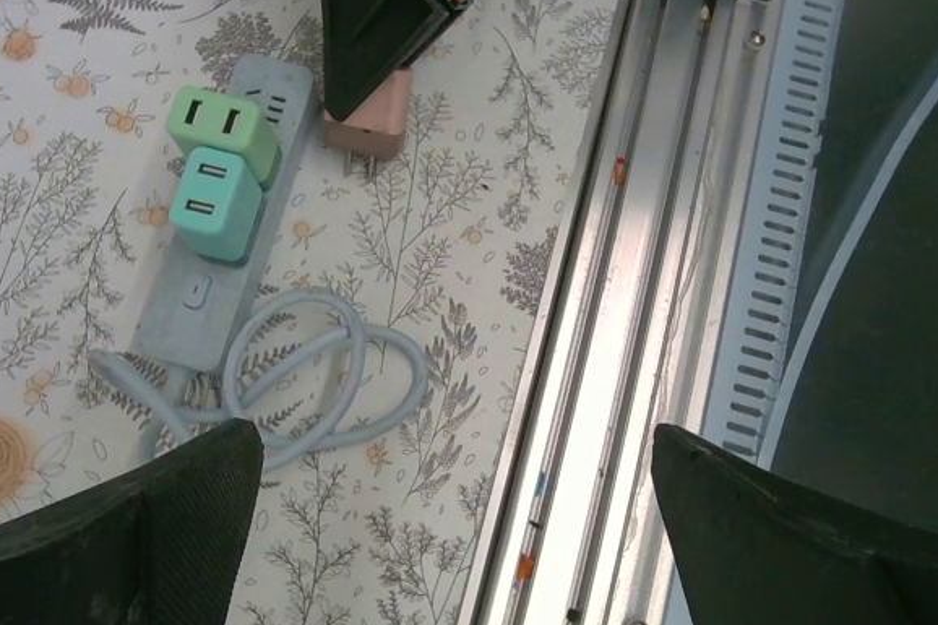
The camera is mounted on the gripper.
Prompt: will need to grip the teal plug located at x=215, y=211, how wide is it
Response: 3.9 cm

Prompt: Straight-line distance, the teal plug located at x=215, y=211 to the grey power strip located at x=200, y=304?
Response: 5.6 cm

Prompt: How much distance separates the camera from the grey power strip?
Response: 31.5 cm

